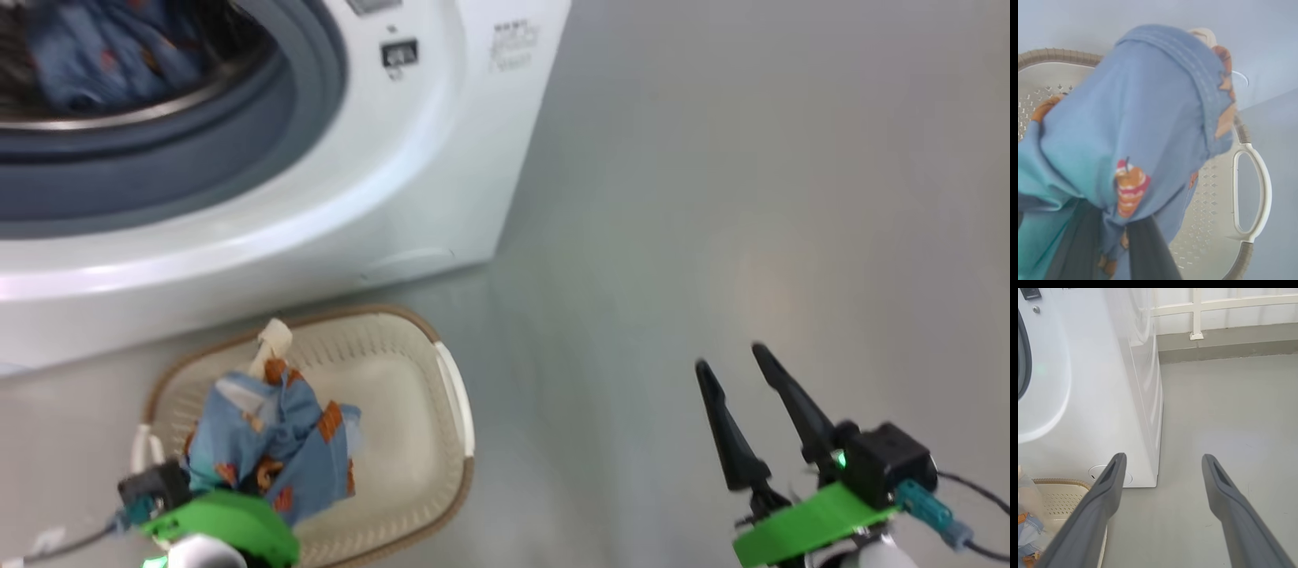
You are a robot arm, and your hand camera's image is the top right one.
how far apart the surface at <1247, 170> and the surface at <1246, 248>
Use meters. Straight line: 0.248 m.
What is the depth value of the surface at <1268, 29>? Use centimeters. Estimated at 21.1 cm.
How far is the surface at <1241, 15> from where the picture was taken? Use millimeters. Roughly 192 mm from the viewpoint.
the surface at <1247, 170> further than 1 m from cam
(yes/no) No.
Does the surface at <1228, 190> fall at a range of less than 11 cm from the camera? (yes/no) No.
